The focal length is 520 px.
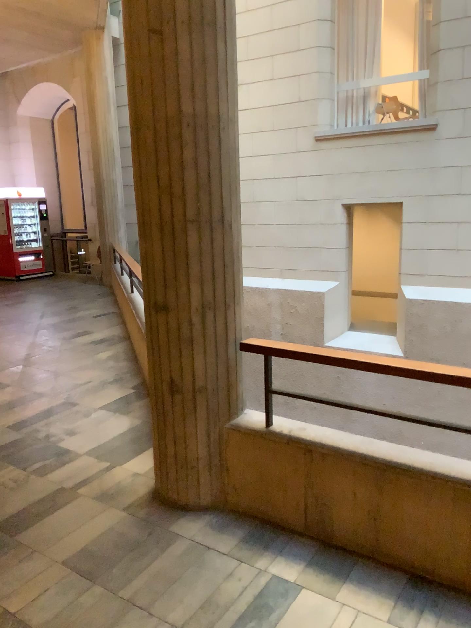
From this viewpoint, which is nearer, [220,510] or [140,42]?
[140,42]

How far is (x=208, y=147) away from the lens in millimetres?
2432

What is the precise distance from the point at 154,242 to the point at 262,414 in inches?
41.6

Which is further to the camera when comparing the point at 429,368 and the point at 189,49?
the point at 189,49

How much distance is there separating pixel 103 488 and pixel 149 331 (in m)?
1.08

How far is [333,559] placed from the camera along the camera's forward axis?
7.77 ft

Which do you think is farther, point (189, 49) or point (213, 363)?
point (213, 363)

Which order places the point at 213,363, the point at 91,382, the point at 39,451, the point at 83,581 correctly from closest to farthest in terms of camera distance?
the point at 83,581 < the point at 213,363 < the point at 39,451 < the point at 91,382

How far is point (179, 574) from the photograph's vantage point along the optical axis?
7.56 ft

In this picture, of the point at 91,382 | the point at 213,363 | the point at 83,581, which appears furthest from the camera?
the point at 91,382

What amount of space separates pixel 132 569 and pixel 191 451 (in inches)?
24.6

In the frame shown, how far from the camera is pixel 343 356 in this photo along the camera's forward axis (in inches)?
93.2

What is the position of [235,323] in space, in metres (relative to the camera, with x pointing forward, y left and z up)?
(2.74, -0.01, -0.09)

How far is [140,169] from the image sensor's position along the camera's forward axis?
250 cm

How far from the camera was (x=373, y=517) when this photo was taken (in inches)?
92.7

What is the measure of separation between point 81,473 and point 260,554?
52.0 inches

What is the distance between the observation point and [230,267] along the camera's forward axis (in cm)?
264

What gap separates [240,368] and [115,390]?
6.86 feet

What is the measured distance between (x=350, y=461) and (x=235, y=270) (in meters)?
1.08

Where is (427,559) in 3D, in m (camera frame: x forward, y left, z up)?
(2.24, -0.83, -1.09)

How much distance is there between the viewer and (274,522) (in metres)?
2.64

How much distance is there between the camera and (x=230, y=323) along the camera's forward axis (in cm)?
269

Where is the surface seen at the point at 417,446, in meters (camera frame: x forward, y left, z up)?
(2.36, -0.83, -0.63)
